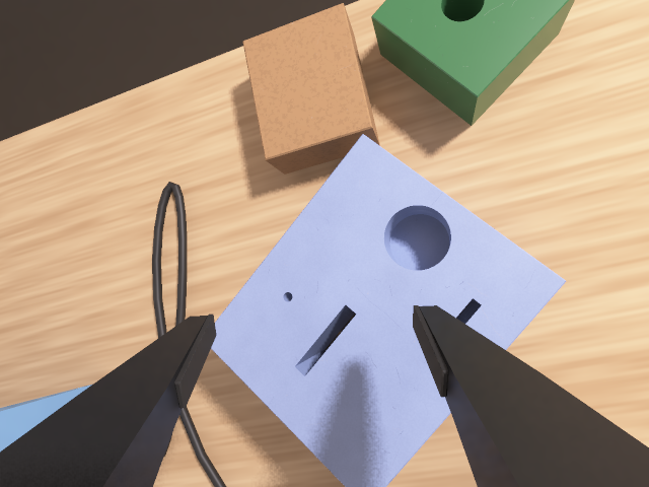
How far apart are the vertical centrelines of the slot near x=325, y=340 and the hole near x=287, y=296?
0.03 m
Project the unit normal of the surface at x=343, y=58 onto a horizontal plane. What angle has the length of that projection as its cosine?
90 deg
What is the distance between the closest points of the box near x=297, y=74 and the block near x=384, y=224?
0.01 m
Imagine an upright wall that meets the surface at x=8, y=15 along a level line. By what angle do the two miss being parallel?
0 deg
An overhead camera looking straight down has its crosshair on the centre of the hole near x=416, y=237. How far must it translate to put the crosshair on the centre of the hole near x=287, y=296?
0.07 m
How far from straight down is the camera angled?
16 deg
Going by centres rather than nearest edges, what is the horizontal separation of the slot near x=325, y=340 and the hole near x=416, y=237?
0.06 m
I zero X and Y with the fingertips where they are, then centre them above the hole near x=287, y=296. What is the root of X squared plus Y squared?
0.03 m
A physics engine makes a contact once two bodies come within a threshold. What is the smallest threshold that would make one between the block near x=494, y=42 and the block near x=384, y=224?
0.05 m
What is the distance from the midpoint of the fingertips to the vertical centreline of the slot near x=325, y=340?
0.02 m
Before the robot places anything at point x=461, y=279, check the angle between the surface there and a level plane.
0 deg
